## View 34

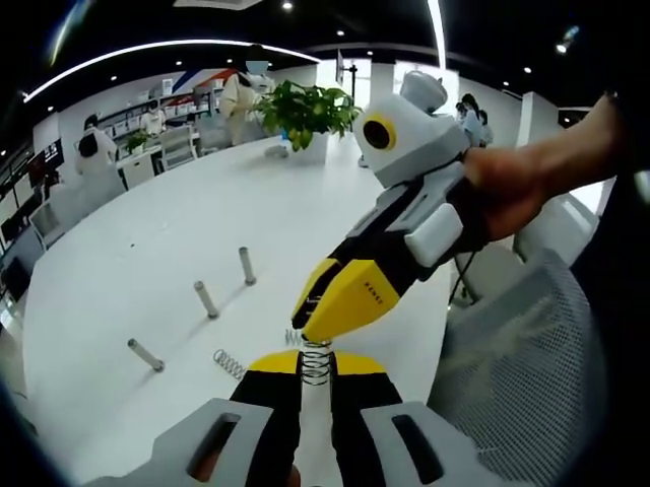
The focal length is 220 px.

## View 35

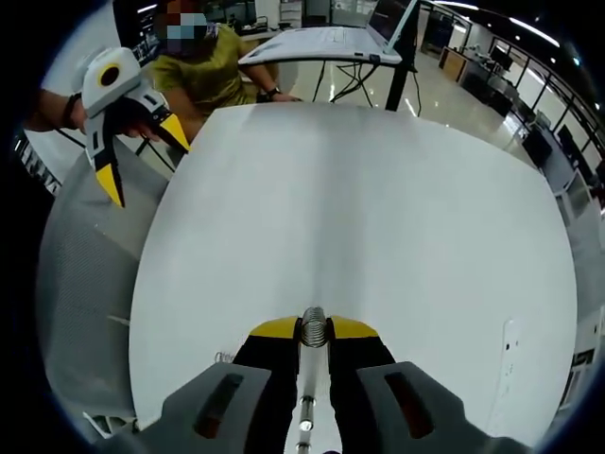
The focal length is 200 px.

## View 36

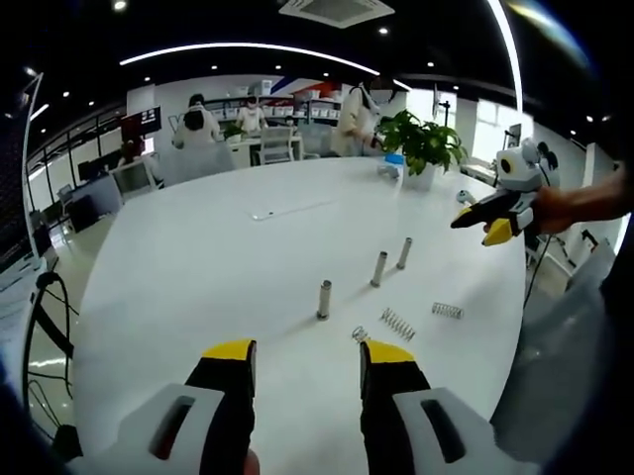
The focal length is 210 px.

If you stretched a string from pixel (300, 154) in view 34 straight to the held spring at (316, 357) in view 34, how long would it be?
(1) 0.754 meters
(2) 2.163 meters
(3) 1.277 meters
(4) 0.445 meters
1
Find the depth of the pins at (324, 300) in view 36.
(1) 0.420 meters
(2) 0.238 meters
2
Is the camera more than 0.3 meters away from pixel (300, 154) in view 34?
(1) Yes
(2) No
1
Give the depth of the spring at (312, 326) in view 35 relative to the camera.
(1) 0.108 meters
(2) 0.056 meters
1
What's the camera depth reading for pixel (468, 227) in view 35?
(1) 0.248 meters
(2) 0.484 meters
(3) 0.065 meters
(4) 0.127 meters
1
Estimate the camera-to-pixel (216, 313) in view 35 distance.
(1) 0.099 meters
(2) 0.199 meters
2
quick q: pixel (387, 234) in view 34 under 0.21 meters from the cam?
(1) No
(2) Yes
2
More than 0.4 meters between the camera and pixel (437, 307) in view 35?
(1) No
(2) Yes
1
